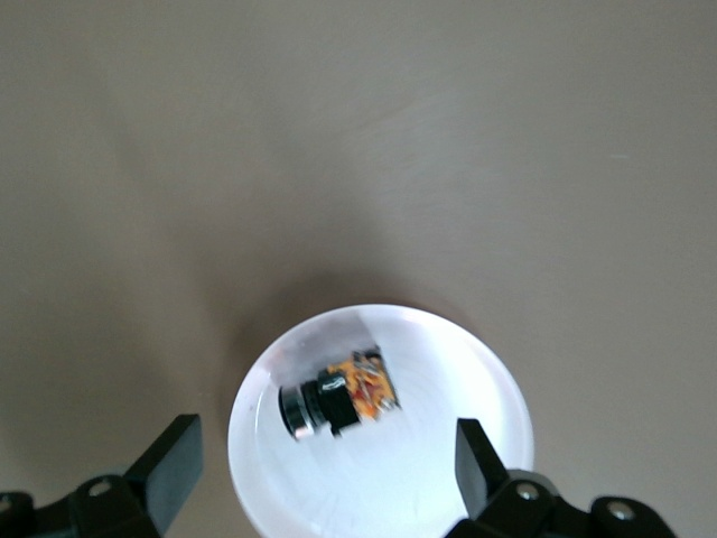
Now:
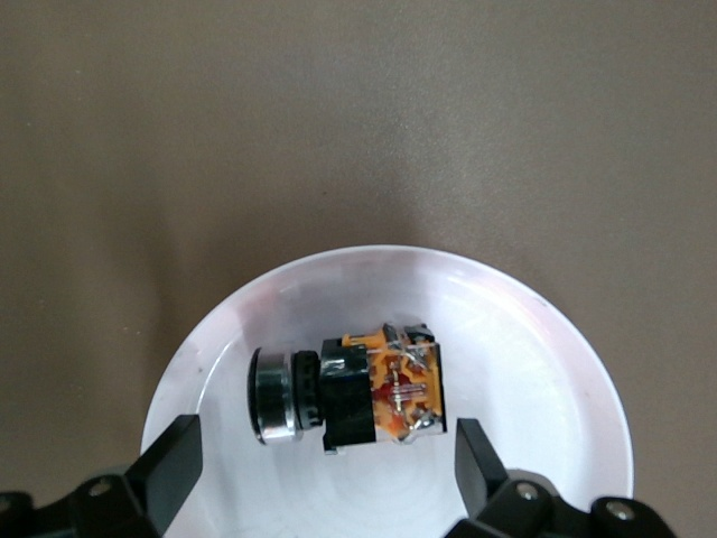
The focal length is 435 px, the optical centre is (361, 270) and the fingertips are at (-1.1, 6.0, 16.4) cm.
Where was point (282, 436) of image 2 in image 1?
[307, 434]
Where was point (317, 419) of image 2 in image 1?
[324, 419]
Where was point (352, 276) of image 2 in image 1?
[327, 329]
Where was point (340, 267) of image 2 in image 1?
[317, 326]
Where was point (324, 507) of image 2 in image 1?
[349, 473]
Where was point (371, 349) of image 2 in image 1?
[345, 370]
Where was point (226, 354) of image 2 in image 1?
[264, 393]
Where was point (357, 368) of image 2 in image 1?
[339, 384]
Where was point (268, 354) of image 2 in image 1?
[287, 389]
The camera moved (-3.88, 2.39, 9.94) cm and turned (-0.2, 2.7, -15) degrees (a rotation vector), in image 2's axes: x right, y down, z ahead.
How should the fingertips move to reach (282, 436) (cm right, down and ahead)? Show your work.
Match in image 1: (307, 434)
Lens distortion: small
With the camera's turn undone = (307, 434) rotated by (0.2, -2.7, 15) degrees = (245, 411)
Shift in x = 245 - 282 = -37 px
Pixels from centre = 245 - 361 = -116 px
Depth = (focal length × move right - pixels from centre × move ahead) / shift = (435 × (-3.88) - (-116) × 9.94) / (-37) = (-1687.8 - (-1153.04)) / (-37) = -534.76 / (-37) = 14.5 cm
Right of the camera = (x - centre x) × depth / focal length = (282 - 361) × 14.5 / 435 = -2.6 cm
Down from the camera = (y - centre y) × depth / focal length = (436 - 270) × 14.5 / 435 = 5.5 cm
From the fingertips = (right, down, depth) - fingertips = (-2.6, 5.5, 14.5) - (-1.1, 6.0, 16.4) = (-1.5, -0.5, -1.9) cm
Would closing now pinch that exact spot? yes
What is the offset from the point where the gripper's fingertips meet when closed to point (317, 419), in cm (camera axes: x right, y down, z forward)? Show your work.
Match in image 1: (324, 419)
Lens distortion: small
With the camera's turn undone = (324, 419) rotated by (0.2, -2.7, 15) degrees = (266, 401)
Shift in x = 266 - 317 = -51 px
Pixels from centre = 266 - 361 = -95 px
Depth = (focal length × move right - pixels from centre × move ahead) / shift = (435 × (-3.88) - (-95) × 9.94) / (-51) = (-1687.8 - (-944.3)) / (-51) = -743.5 / (-51) = 14.6 cm
Right of the camera = (x - centre x) × depth / focal length = (317 - 361) × 14.6 / 435 = -1.5 cm
Down from the camera = (y - centre y) × depth / focal length = (419 - 270) × 14.6 / 435 = 5.0 cm
From the fingertips = (right, down, depth) - fingertips = (-1.5, 5.0, 14.6) - (-1.1, 6.0, 16.4) = (-0.4, -1.0, -1.8) cm
Would closing now pinch that exact spot? maybe
